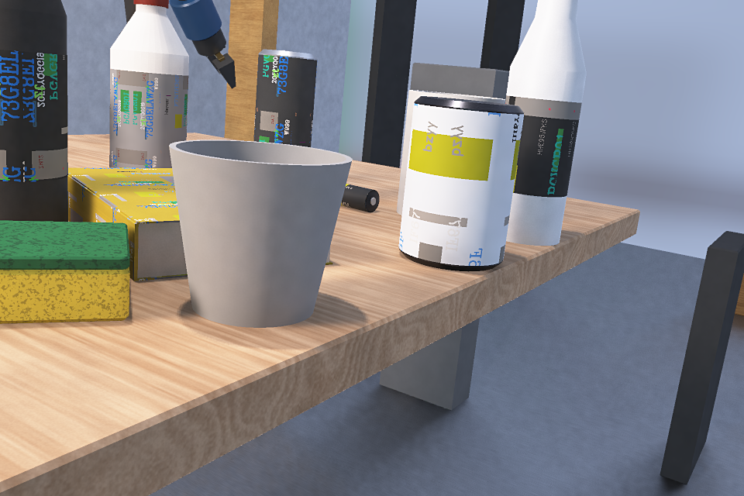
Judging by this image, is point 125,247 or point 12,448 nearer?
point 12,448

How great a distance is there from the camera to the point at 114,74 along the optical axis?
632 mm

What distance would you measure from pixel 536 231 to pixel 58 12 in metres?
0.373

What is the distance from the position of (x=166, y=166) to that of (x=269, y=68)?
130mm

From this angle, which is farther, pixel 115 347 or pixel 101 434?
pixel 115 347

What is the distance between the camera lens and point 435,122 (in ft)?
1.499

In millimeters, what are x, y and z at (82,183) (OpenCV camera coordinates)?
(-193, -43, 475)

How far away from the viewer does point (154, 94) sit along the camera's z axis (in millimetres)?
629

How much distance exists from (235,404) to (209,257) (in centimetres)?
7.8

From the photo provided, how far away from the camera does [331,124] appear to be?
5.627 meters

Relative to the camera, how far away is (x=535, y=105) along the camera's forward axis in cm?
55.2

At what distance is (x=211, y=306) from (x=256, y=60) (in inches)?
64.12

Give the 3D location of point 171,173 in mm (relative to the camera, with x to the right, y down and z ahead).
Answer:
(-155, -58, 551)

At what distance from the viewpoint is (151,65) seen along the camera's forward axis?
62.3 centimetres

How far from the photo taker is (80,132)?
3644 millimetres

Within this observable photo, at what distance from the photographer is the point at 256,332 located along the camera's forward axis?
33.2 cm
